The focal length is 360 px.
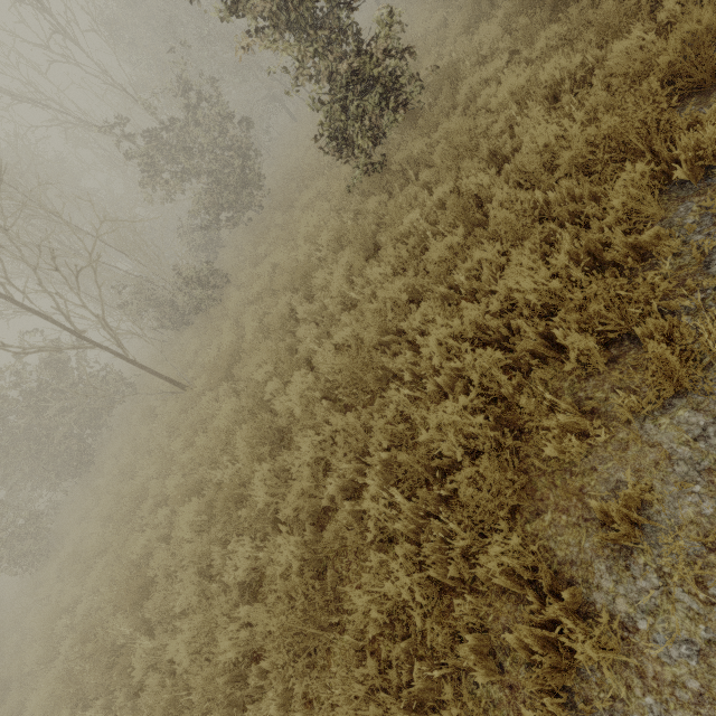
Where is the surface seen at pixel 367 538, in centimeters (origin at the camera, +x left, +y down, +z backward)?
(-9, 173, -343)

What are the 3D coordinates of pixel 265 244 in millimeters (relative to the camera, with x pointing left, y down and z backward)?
(3172, -3903, -12305)

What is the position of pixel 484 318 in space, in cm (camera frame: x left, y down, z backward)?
(-140, -44, -395)

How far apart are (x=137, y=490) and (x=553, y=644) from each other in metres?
9.80

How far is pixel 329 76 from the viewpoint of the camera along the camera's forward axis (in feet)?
22.3

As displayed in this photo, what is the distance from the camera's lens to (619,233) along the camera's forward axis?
10.4 ft

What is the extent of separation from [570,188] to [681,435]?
2.83 meters

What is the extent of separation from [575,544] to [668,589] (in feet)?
1.70

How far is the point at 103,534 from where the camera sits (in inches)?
394

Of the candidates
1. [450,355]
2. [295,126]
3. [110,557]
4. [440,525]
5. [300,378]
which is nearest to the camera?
[440,525]

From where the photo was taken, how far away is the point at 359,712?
8.05 feet

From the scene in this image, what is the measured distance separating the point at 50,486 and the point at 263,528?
14342 mm

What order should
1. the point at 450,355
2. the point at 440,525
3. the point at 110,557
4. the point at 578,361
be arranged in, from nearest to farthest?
1. the point at 440,525
2. the point at 578,361
3. the point at 450,355
4. the point at 110,557

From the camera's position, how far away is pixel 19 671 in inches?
360

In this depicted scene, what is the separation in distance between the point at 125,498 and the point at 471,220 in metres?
10.8

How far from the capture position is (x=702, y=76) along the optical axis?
340cm

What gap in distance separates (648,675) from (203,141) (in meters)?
15.7

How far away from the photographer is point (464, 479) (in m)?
2.84

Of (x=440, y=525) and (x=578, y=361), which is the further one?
(x=578, y=361)

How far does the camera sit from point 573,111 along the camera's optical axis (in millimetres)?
4457

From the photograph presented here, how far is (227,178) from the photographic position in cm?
1358

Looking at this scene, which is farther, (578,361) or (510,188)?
(510,188)

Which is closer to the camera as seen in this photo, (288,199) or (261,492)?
(261,492)
